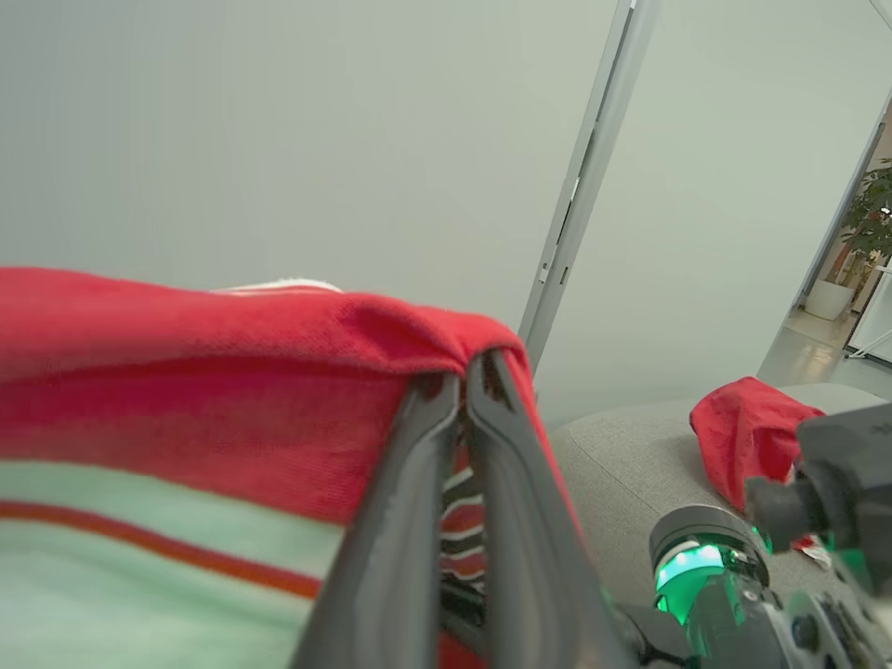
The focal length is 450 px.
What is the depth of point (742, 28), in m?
0.782
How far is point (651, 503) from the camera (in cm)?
49.9
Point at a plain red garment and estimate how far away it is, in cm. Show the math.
Location: (744, 447)
Endpoints: (715, 487), (772, 387)
Size in the image = √((772 − 715)² + (487 − 387)²) = 115 px
Physical size ≈ 12.9 cm
Depth = focal length × physical size ÷ size in the image = 450 × 12.9 ÷ 115 = 50.5 cm
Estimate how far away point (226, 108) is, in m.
0.483
